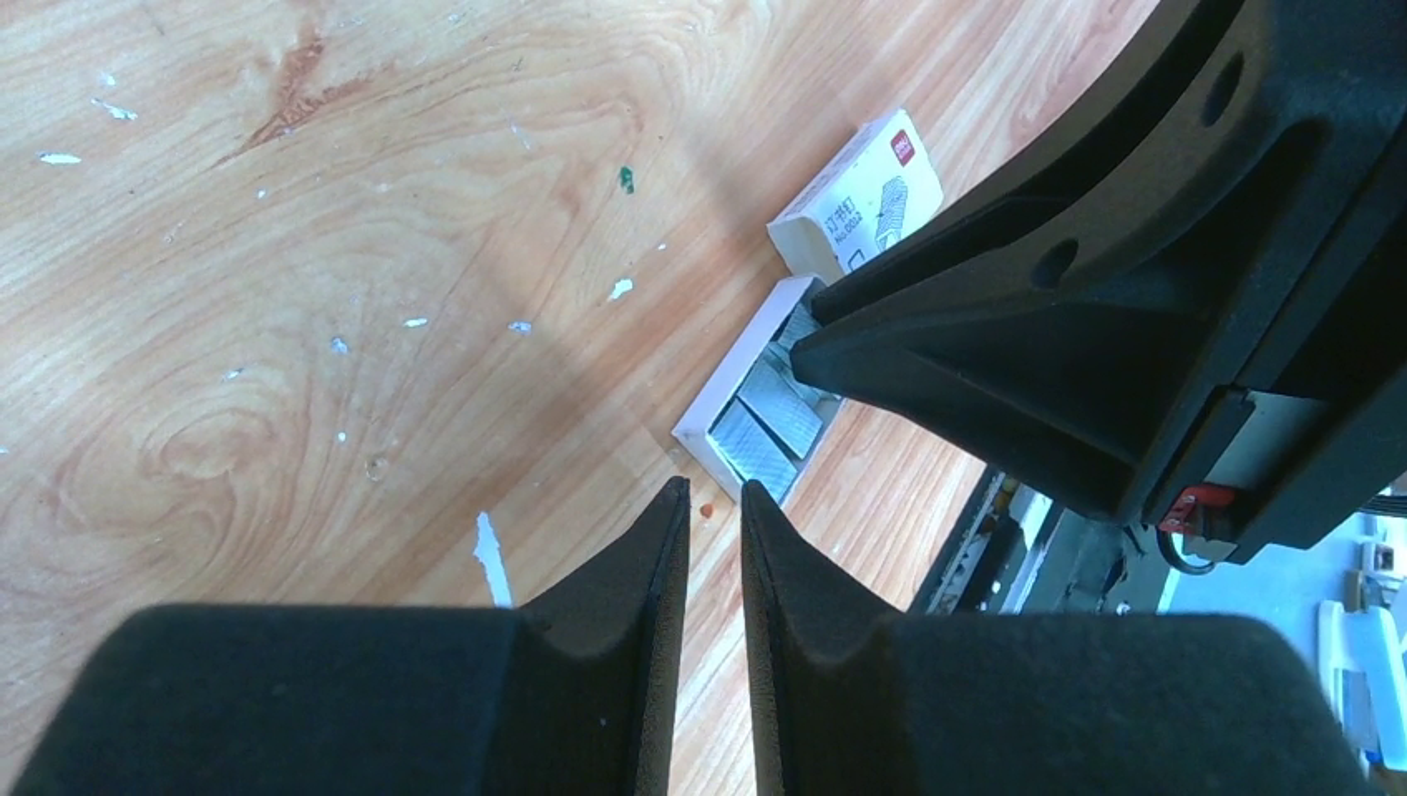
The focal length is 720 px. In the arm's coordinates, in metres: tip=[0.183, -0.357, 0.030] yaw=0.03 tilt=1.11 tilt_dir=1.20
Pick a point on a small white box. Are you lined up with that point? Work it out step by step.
Small white box: pixel (871, 198)
Spot straight below the gripper: (650, 491)
Offset right in the picture ≈ 0.055 m
Offset up in the picture ≈ 0.079 m
Picture right, in the arm's axes = (cos(yaw), sin(yaw)) = (cos(0.03), sin(0.03)) = (1.000, 0.030)
Picture up, in the arm's axes = (-sin(yaw), cos(yaw)) = (-0.030, 1.000)
Move = offset right × picture right + offset up × picture up = 0.055 × (1.000, 0.030) + 0.079 × (-0.030, 1.000) = (0.053, 0.081) m
Goal = tip + move = (0.183, -0.357) + (0.053, 0.081) = (0.236, -0.276) m
Distance to move = √(0.053² + 0.081²) = 0.097 m
Lined up (within 0.02 m)? 0.097 ≥ 0.02, so no
